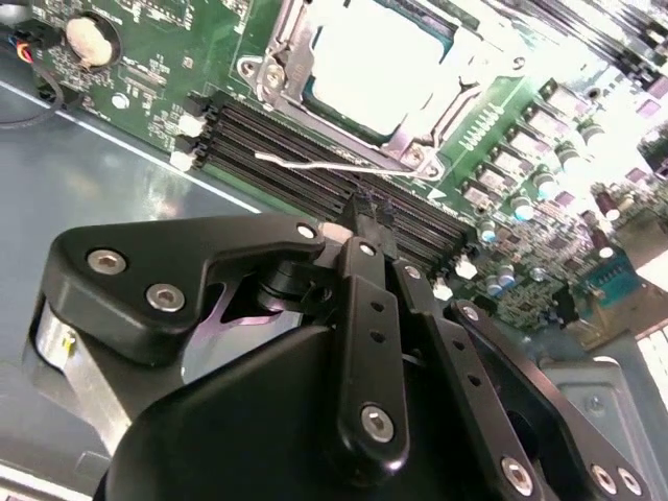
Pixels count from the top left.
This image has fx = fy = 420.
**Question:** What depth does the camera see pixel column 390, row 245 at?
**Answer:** 5.4 in

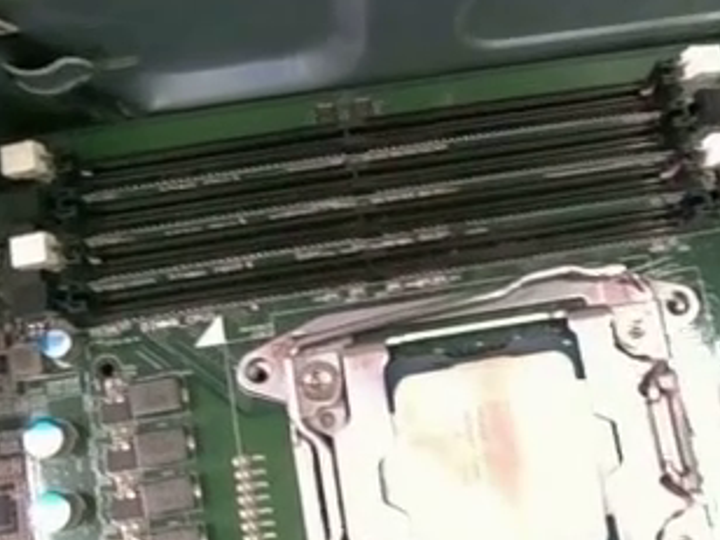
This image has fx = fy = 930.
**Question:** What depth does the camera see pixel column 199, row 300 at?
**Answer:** 8.0 in

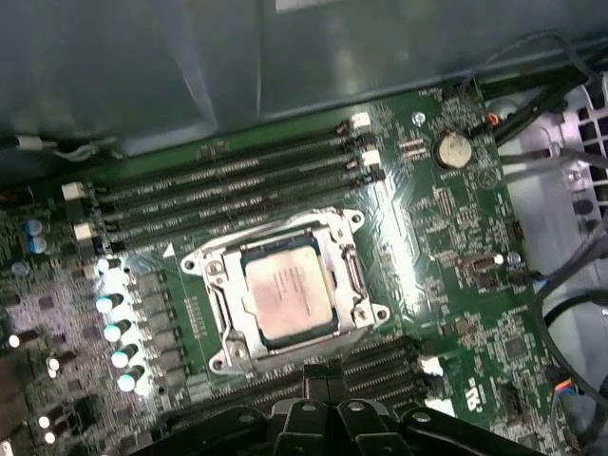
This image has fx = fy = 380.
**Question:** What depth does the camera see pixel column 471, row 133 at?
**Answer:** 8.7 in

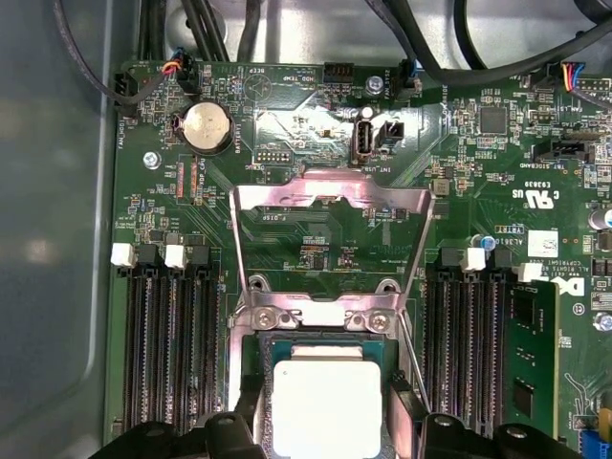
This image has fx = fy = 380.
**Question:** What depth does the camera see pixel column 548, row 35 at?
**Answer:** 7.0 in

